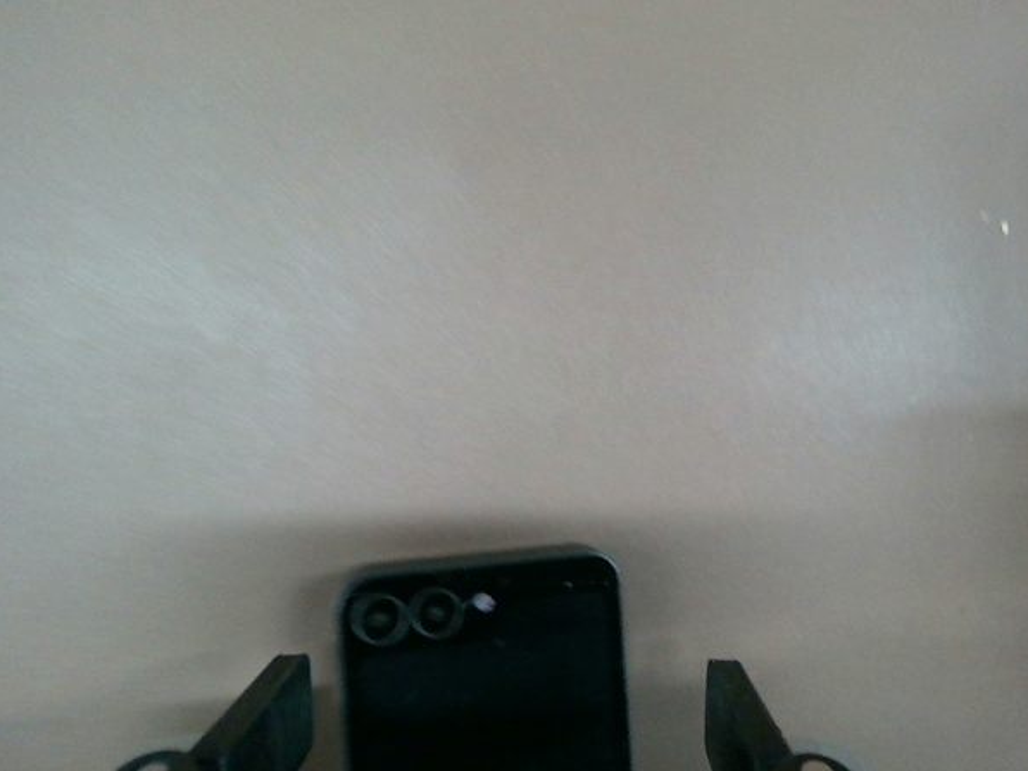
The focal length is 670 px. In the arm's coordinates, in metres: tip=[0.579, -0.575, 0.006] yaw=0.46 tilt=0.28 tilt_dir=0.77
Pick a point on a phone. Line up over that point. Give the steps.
Phone: pixel (487, 697)
Where the gripper would land: (510, 674)
Offset right in the picture ≈ -0.008 m
Offset up in the picture ≈ 0.000 m
Picture right, in the arm's axes = (cos(yaw), sin(yaw)) = (cos(0.46), sin(0.46)) = (0.896, 0.444)
Picture up, in the arm's axes = (-sin(yaw), cos(yaw)) = (-0.444, 0.896)
Move = offset right · picture right + offset up · picture up = -0.008 · (0.896, 0.444) + 0.000 · (-0.444, 0.896) = (-0.007, -0.004) m
Target = tip + move = (0.579, -0.575) + (-0.007, -0.004) = (0.572, -0.579) m
Length of the move = √((-0.007)² + (-0.004)²) = 0.008 m
Lined up already (within 0.02 m)? 0.008 < 0.02, so yes
